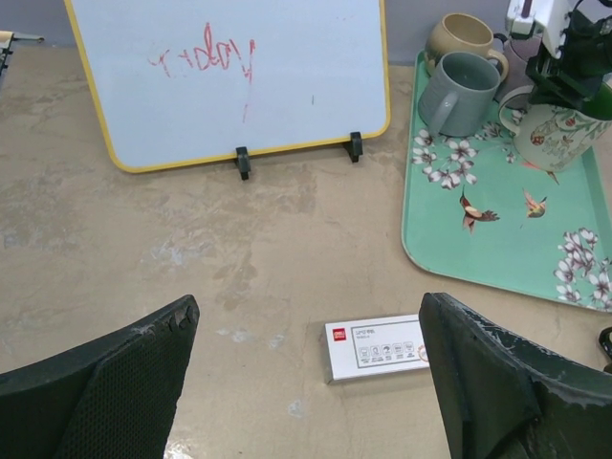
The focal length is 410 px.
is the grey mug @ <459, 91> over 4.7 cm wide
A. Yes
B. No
A
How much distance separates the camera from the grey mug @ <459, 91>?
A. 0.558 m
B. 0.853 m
A
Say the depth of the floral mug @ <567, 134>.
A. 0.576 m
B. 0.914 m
A
